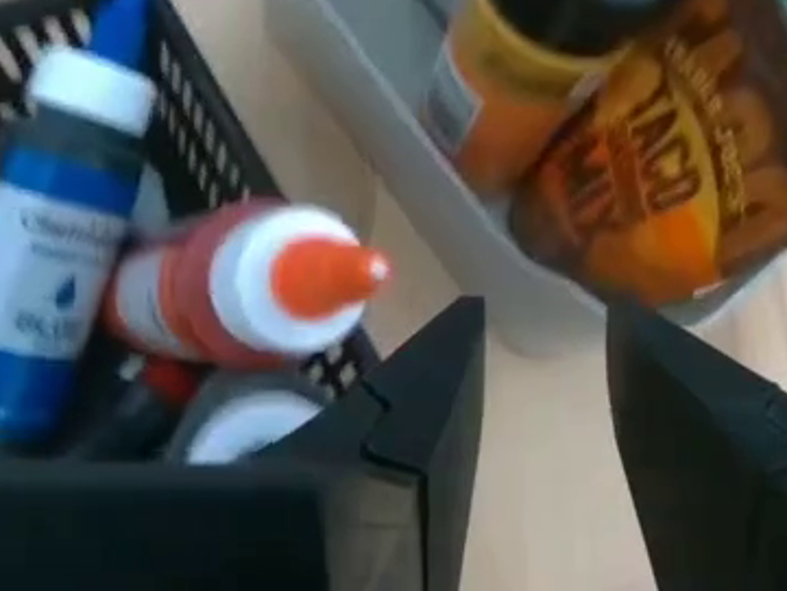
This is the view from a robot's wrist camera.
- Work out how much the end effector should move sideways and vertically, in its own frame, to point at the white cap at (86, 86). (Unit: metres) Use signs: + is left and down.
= (0.110, -0.022)
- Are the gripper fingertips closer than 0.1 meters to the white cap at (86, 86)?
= No.
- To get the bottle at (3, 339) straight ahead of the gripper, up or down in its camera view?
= down
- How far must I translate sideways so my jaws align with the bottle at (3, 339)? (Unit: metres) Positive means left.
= 0.123
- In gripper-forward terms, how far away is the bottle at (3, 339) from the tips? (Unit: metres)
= 0.043
